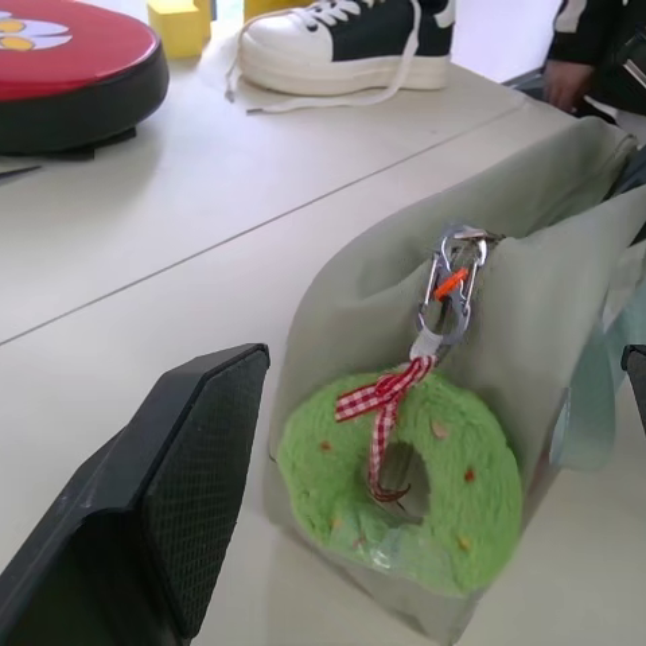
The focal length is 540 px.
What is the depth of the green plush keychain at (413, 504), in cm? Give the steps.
Real size ≈ 6.2 cm
Opposite edges: (353, 377), (456, 595)
Apparent size = √((456 − 353)² + (595 − 377)²) = 241 px
Depth = focal length × real size / apparent size = 540 × 6.2 / 241 = 13.9 cm
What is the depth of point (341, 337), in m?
0.152
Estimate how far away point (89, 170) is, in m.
0.413
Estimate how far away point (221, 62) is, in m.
0.581
